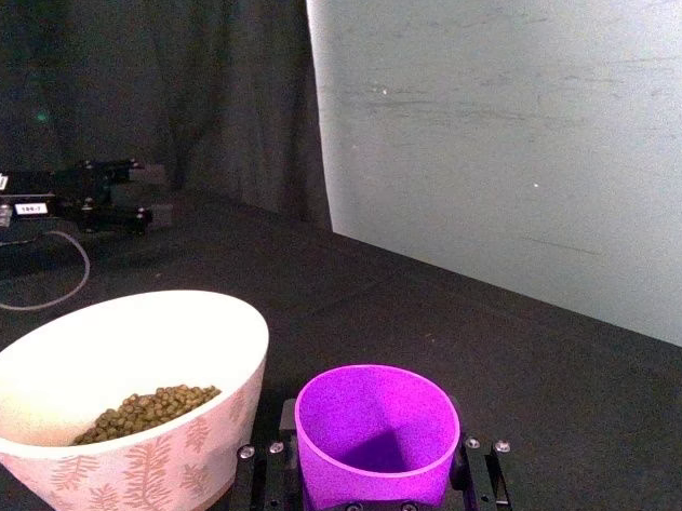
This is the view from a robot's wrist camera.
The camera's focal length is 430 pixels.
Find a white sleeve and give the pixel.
I don't see the white sleeve anywhere in the frame.

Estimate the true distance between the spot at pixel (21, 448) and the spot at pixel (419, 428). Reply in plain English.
As the crow flies, the spot at pixel (21, 448) to the spot at pixel (419, 428) is 14.4 cm.

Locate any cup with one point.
(373, 431)

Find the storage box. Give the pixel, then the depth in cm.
I don't see the storage box anywhere in the frame.

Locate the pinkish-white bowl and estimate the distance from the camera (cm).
(159, 468), 16.7 cm

